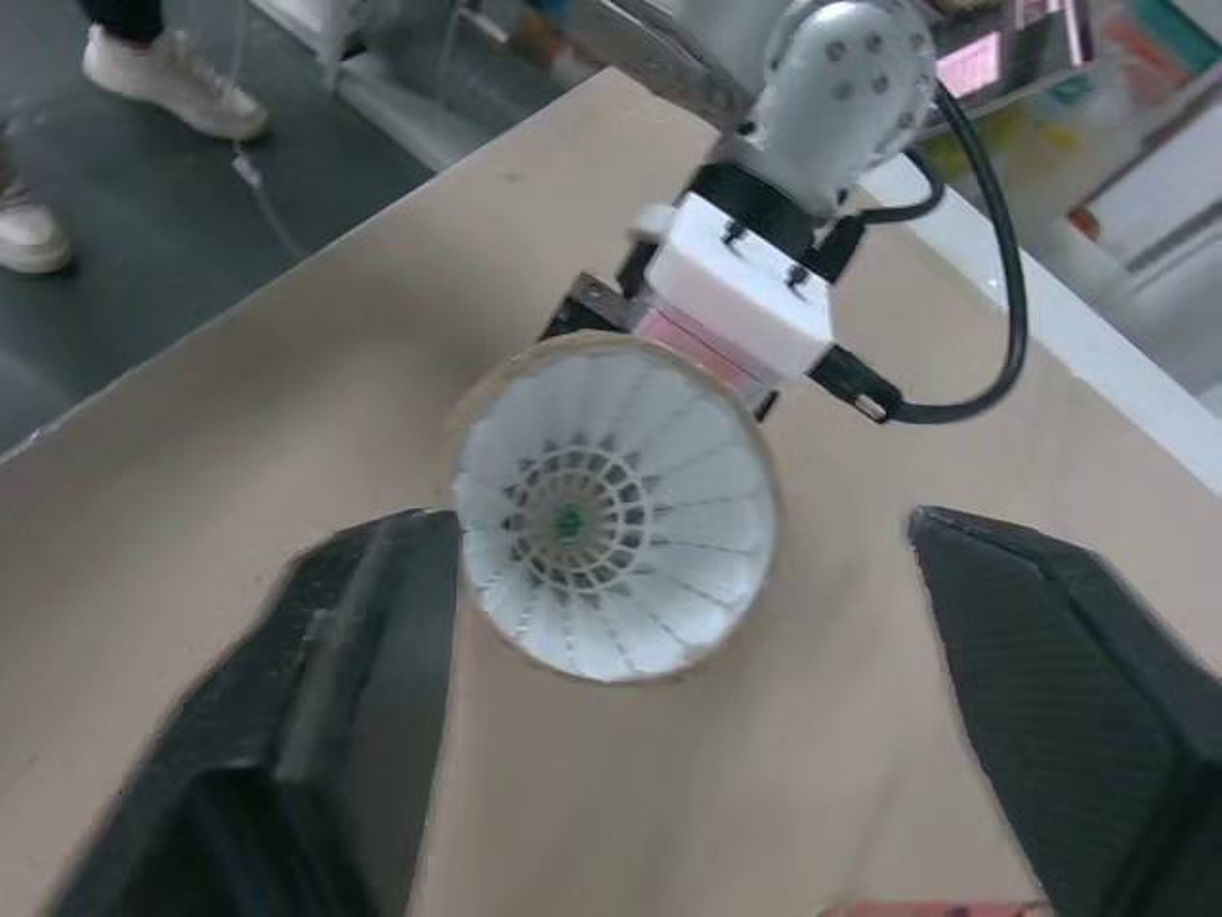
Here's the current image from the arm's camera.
Width-wise, the white shuttlecock comes in at 0.067 m.
In camera coordinates, the white shuttlecock has a depth of 0.171 m.
